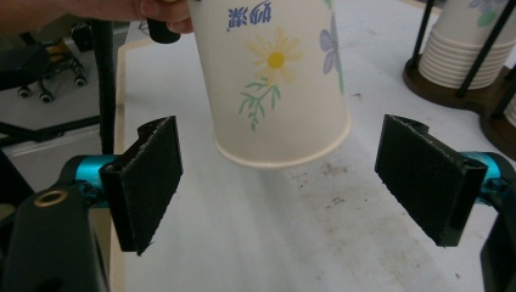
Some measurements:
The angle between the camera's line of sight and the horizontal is 45 degrees.
